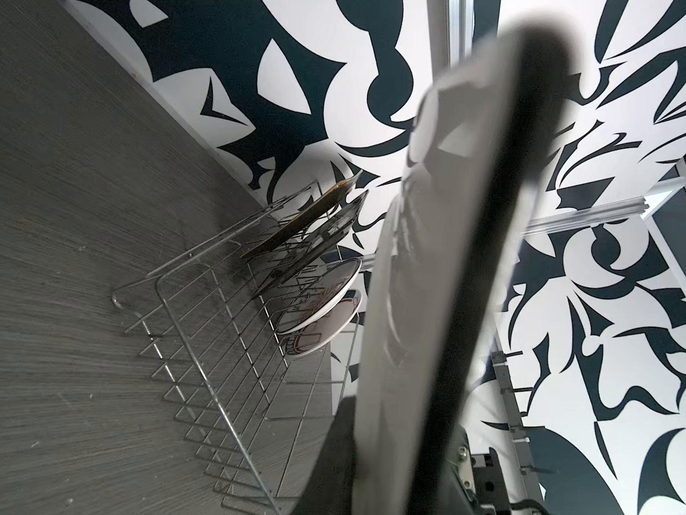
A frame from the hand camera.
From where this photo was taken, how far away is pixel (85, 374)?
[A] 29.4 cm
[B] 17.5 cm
[A]
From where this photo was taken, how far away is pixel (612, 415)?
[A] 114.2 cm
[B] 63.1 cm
[B]
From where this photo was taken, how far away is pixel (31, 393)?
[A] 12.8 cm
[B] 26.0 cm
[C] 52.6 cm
[B]
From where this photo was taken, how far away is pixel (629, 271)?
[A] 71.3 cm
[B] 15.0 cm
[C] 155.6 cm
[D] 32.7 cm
[A]
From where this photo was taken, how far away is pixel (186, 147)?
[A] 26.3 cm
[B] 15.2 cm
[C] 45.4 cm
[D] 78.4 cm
[C]
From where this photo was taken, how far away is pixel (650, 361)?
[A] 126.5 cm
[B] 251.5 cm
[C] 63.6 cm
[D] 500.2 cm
[C]
